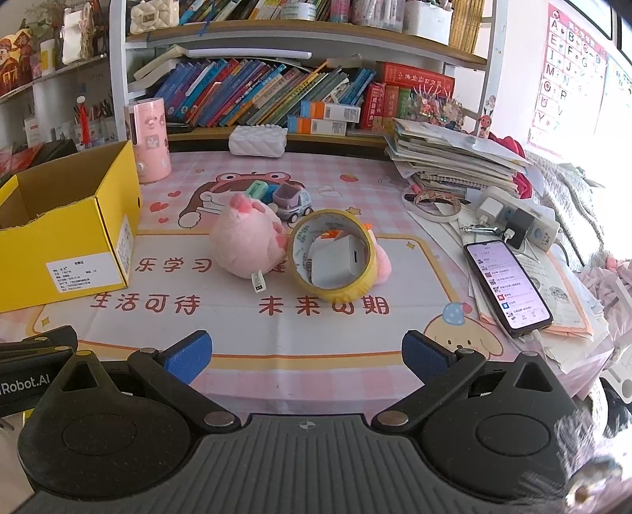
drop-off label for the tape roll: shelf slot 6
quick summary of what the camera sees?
A gripper faces a desk with a pink cartoon cover, plush toys, a roll of tape, a yellow box, a phone and stacked papers, with a bookshelf behind.
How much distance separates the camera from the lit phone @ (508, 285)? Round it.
Around 31 cm.
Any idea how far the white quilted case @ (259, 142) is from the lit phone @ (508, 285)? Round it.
Around 53 cm.
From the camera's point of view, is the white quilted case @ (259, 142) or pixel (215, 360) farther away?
The white quilted case @ (259, 142).
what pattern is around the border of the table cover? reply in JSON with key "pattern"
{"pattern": "pink and white checks"}
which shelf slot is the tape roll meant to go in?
The tape roll goes in shelf slot 6.
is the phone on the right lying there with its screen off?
No, its screen is on.
